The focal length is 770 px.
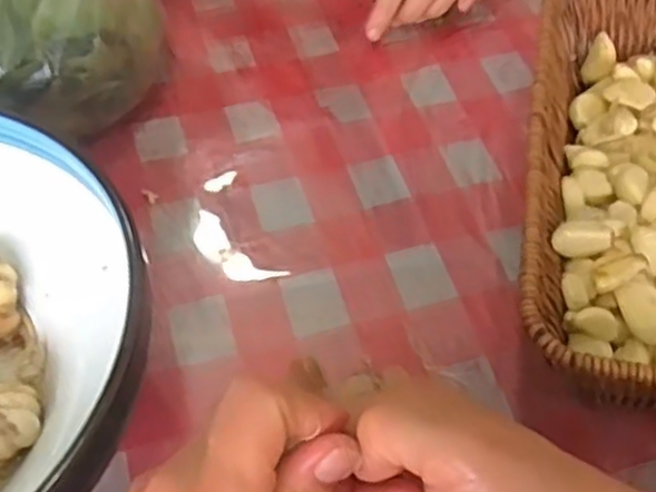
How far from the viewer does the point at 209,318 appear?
401 millimetres

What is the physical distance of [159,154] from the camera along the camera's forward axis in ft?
1.59

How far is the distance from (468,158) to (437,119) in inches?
1.65

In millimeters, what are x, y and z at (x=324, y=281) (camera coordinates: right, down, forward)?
(-1, 19, 413)

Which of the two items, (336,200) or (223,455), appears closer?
(223,455)

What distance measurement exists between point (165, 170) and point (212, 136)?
0.134 feet

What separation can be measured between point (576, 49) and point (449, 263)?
16.9cm

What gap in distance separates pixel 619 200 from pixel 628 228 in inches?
0.89

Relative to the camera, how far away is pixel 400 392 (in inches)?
9.96

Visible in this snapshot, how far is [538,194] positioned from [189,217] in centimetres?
20.0

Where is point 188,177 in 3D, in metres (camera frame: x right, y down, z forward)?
(-0.081, -0.040, 0.468)

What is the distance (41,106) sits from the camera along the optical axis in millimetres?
435

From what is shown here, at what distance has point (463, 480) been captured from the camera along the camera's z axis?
0.745 ft

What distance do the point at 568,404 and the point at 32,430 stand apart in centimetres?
24.4

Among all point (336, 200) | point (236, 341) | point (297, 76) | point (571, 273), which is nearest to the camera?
point (571, 273)

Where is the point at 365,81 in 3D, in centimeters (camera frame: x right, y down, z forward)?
(2.6, -10.9, 52.4)

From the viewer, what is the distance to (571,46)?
1.565 ft

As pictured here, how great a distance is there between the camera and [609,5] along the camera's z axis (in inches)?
18.62

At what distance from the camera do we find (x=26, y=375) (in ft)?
1.21

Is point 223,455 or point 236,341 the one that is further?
point 236,341

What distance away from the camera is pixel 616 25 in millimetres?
476

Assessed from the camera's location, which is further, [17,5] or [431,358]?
[17,5]

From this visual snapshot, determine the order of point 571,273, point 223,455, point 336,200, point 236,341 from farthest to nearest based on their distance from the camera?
point 336,200 > point 236,341 > point 571,273 > point 223,455
